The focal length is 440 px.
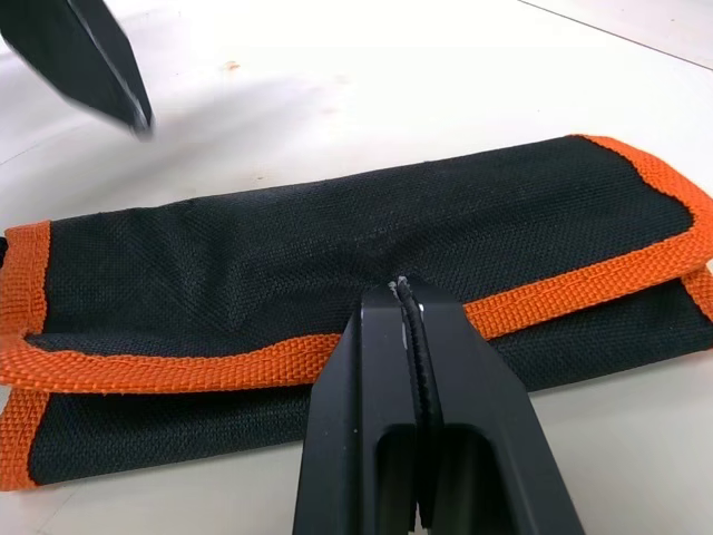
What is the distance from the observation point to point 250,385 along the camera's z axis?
8.6 cm

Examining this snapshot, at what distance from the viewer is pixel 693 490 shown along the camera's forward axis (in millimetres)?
82

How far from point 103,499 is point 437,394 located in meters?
0.073

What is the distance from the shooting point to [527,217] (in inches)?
4.38

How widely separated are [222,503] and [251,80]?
0.170m

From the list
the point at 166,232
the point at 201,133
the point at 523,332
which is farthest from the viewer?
the point at 201,133

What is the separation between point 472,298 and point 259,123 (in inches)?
4.56

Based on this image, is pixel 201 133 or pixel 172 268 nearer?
pixel 172 268

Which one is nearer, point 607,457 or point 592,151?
point 607,457

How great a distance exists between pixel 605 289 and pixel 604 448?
33 mm

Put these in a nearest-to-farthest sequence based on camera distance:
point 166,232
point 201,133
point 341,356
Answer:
point 341,356 < point 166,232 < point 201,133

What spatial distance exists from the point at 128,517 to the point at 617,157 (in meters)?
0.147

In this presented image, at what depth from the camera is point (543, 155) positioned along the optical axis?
4.94 inches

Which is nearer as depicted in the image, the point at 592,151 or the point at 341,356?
the point at 341,356

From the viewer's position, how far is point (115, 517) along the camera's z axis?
0.276 ft

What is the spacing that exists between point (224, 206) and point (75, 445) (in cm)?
6.7

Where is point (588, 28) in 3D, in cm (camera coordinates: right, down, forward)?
(10.6, -10.8, 19.6)

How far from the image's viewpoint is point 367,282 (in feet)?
0.351

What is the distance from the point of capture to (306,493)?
0.052 m

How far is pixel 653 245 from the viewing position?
0.102m

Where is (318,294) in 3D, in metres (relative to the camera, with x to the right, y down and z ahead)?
(-0.009, 0.007, 0.105)

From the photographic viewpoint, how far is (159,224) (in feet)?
0.400

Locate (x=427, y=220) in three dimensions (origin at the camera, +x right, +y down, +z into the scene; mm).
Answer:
(19, -12, 113)
